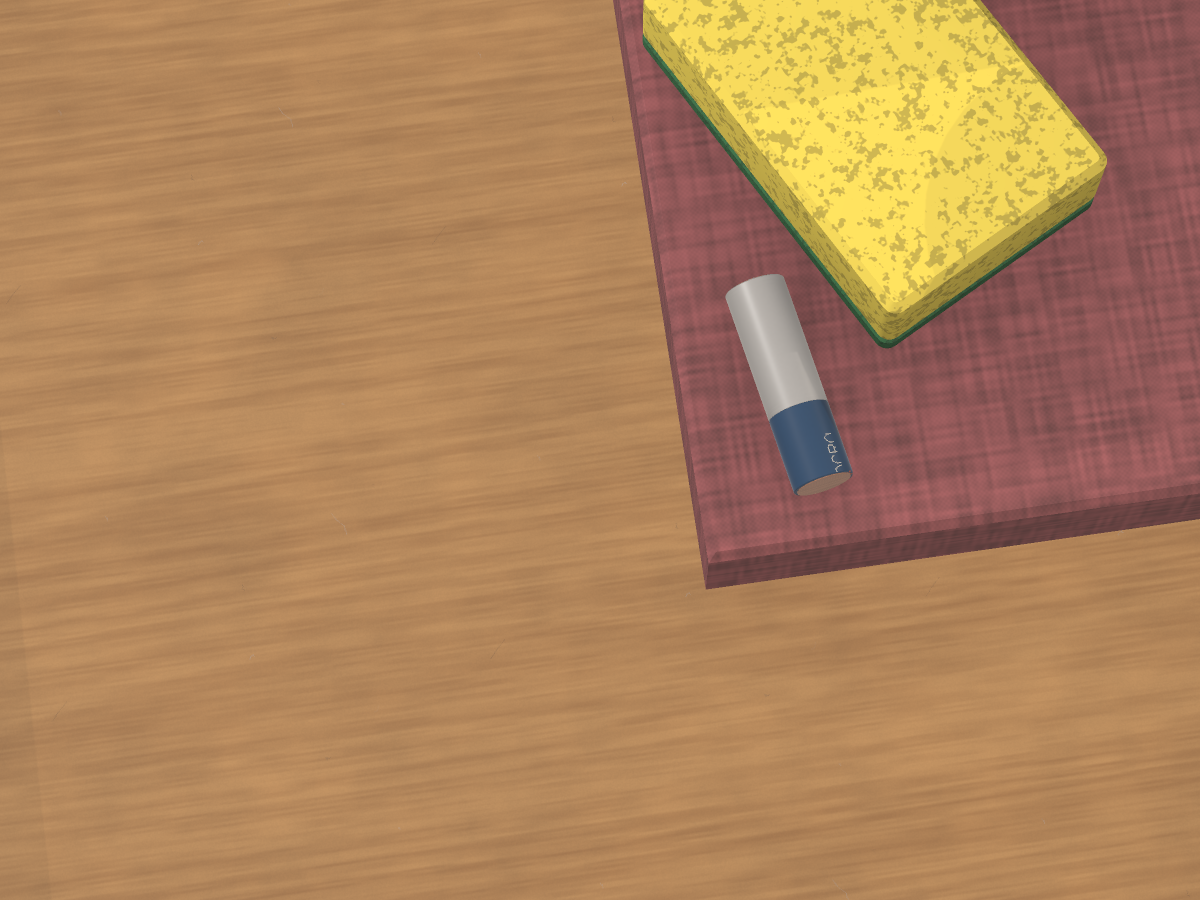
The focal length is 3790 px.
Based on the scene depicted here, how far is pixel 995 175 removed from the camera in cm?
85.9

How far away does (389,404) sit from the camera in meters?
1.761

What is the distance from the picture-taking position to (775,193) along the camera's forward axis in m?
0.875

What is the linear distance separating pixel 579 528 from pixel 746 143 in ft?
2.894

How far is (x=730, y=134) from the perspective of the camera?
878 millimetres

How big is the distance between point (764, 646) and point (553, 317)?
0.185 m

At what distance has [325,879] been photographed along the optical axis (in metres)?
1.701

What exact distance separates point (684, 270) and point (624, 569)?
2.822 ft

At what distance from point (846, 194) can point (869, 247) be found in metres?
0.014

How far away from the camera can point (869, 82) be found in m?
0.865

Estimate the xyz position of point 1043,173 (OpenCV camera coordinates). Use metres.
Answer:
(0.101, -0.063, 0.859)

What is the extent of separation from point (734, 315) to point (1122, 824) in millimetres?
883

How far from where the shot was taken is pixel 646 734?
1719 mm

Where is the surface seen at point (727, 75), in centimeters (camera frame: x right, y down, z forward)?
(2.9, -8.6, 86.6)

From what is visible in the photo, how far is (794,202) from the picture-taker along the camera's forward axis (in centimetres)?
86.5

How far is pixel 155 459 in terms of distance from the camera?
1.754 m

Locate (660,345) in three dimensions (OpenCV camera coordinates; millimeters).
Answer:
(28, -49, 1768)

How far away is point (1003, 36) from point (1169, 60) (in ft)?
0.171
